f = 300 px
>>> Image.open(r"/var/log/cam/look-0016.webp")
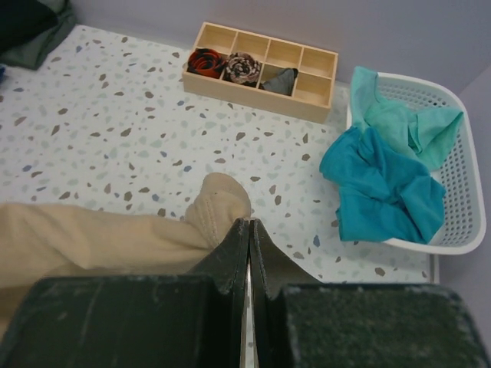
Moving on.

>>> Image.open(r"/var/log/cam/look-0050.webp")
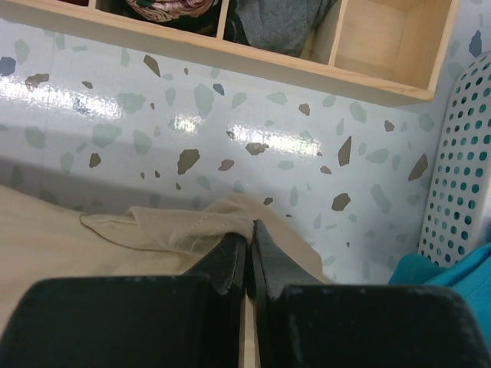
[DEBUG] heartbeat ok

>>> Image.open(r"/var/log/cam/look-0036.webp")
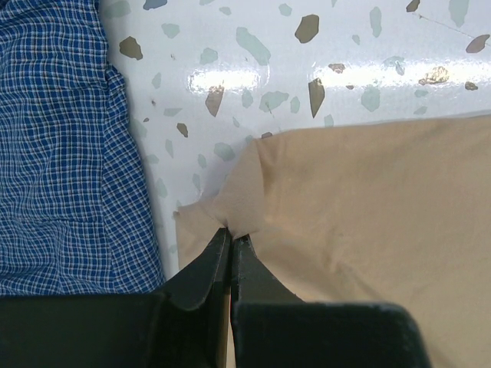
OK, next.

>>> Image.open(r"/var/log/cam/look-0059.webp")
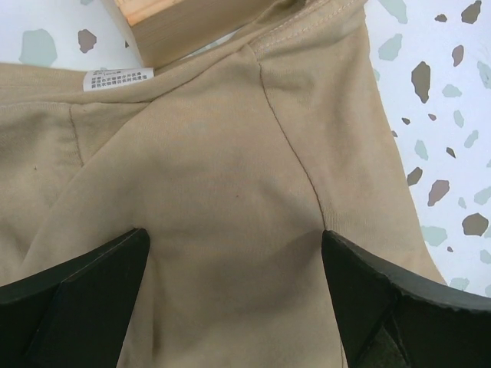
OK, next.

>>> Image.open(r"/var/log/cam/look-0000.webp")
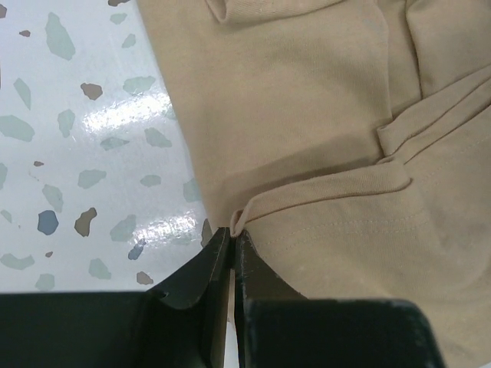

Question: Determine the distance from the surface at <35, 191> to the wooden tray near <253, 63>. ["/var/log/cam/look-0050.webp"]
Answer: Going straight from the surface at <35, 191> to the wooden tray near <253, 63> covers 19.8 centimeters.

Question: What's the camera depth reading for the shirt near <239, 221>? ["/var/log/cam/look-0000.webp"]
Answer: The distance between the lens and the shirt near <239, 221> is 16.4 centimeters.

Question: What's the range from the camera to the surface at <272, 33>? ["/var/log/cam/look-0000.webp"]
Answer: By my estimate, the surface at <272, 33> is 14.8 centimeters from the camera.

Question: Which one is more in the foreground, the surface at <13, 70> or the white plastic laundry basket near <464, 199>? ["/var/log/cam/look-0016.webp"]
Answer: Weighing the surface at <13, 70> against the white plastic laundry basket near <464, 199> for camera distance, the nearer is the white plastic laundry basket near <464, 199>.

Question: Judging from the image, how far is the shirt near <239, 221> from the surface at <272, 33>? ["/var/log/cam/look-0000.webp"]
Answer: Measured in 3D, the distance from the shirt near <239, 221> to the surface at <272, 33> is 9.8 centimeters.

